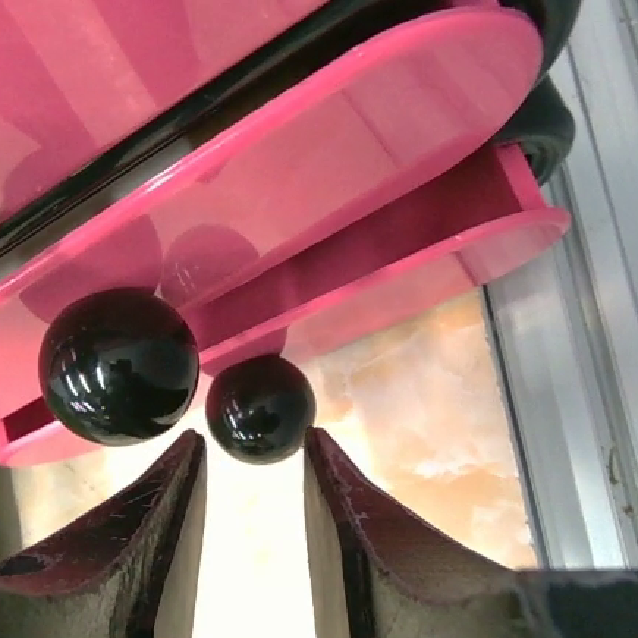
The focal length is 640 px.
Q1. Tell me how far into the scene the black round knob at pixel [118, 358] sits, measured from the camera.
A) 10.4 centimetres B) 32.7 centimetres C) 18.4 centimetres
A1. A

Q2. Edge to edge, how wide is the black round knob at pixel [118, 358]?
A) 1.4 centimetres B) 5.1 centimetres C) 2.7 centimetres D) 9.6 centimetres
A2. C

